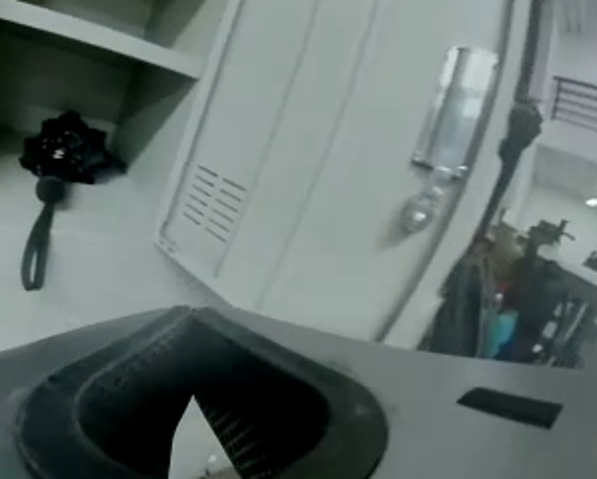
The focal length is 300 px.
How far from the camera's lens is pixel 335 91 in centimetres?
23.6

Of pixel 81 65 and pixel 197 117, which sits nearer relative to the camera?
pixel 197 117

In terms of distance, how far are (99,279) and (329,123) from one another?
0.964 ft

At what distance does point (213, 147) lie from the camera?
29.2 cm

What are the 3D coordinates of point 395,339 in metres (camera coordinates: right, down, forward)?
(0.076, 0.077, 0.248)

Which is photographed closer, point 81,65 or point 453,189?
point 453,189

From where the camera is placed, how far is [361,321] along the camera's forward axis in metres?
0.262

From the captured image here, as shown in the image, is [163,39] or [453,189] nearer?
[453,189]

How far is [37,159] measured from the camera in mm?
291

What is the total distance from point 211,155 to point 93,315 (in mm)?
248

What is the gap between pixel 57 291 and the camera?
269 millimetres

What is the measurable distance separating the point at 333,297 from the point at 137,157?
38.1 centimetres

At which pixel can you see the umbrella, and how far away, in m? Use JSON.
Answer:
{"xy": [67, 153], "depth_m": 0.299}

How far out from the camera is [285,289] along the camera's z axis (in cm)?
28.5

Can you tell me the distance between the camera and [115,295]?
1.066 feet

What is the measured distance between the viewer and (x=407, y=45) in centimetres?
21.3

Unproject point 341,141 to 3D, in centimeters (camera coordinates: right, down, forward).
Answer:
(3.7, -7.7, 24.6)

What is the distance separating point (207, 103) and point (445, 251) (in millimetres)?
251
